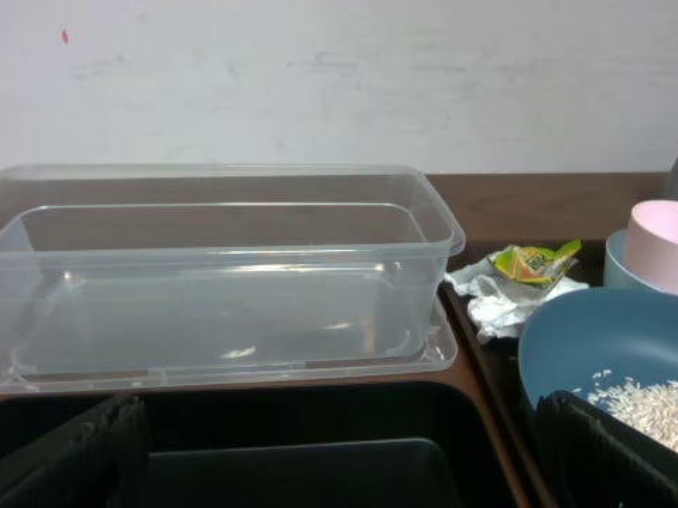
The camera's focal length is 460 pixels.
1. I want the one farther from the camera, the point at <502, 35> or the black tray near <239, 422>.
the point at <502, 35>
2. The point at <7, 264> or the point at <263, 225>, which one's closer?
It looks like the point at <7, 264> is nearer.
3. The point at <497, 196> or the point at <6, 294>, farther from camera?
My answer is the point at <497, 196>.
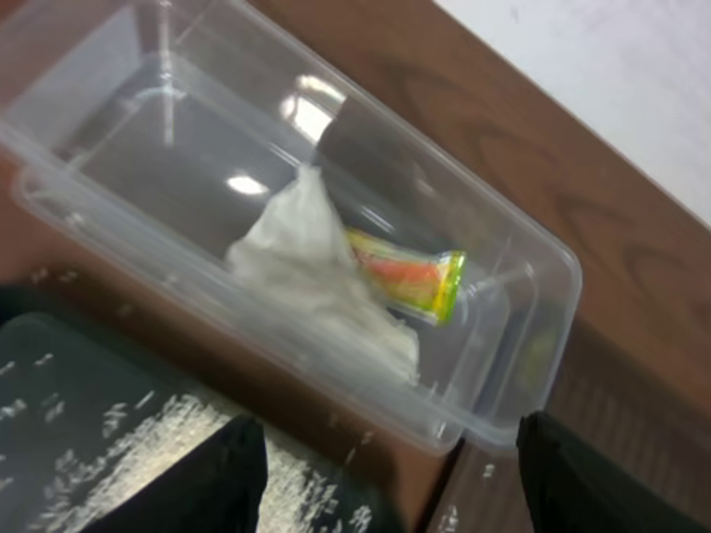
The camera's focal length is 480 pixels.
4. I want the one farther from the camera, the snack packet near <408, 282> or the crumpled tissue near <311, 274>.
the snack packet
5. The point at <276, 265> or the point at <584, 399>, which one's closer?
It looks like the point at <276, 265> is nearer.
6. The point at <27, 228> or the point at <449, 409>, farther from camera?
My answer is the point at <27, 228>.
